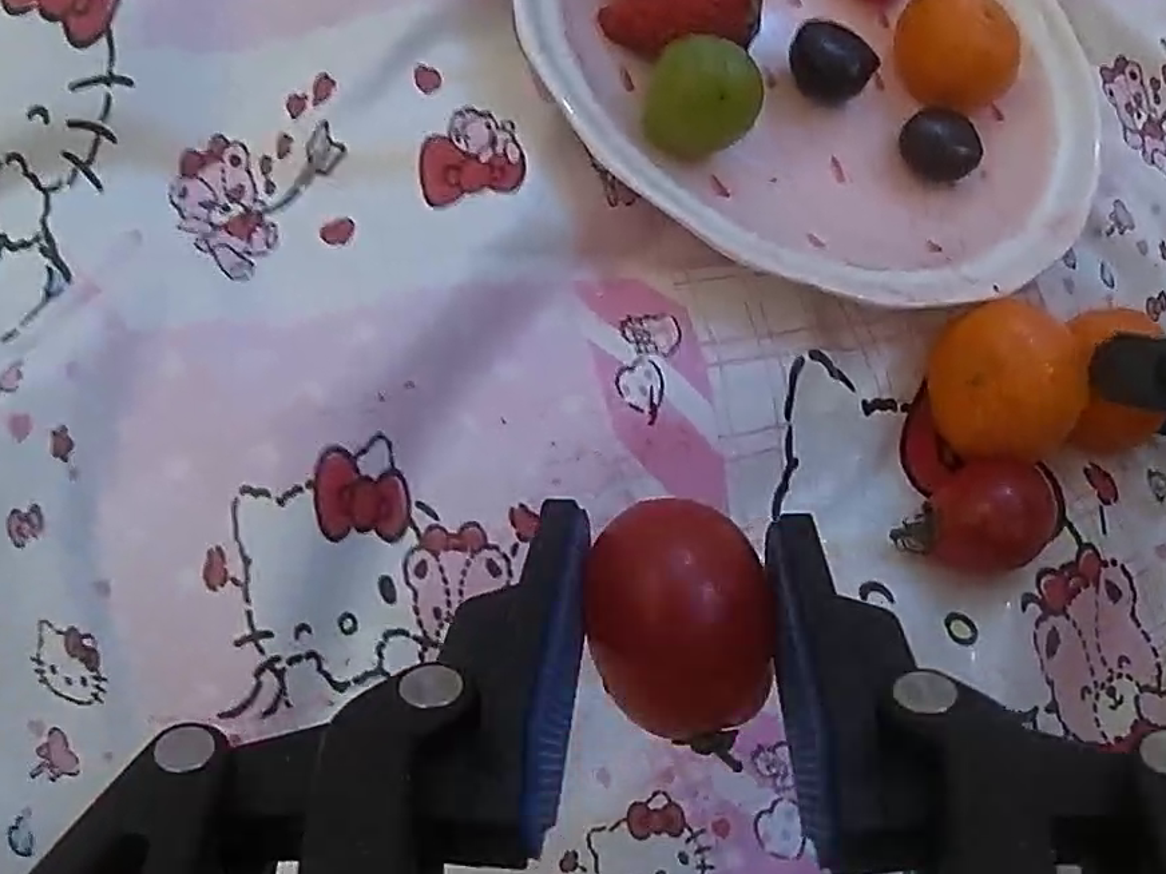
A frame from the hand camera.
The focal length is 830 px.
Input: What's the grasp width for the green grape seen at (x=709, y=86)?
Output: 3.0 centimetres
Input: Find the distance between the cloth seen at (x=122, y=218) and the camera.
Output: 17.4 centimetres
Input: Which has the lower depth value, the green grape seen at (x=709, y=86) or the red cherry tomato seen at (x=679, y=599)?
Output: the red cherry tomato
